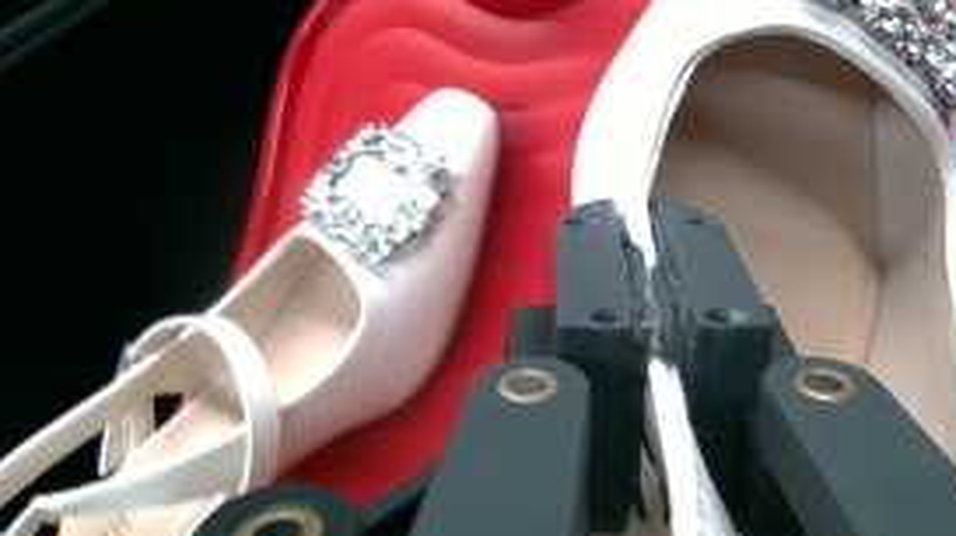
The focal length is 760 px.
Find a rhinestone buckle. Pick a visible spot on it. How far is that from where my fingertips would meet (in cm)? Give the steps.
Where the fingertips would meet: pixel (628, 282), depth ≈ 11.2 cm
Rhinestone buckle: pixel (372, 197), depth ≈ 24.6 cm
Ahead = object depth - fingertip depth = 24.6 - 11.2 = 13.4 cm
Right of the fingertips ≈ -7.2 cm
Down from the fingertips ≈ -1.7 cm
Distance = sqrt(ahead^2 + right^2 + down^2) = sqrt(13.4^2 + (-7.2)^2 + (-1.7)^2) = 15.3 cm
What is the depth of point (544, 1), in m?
0.281
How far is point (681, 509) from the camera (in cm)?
7.6
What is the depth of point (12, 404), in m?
1.016
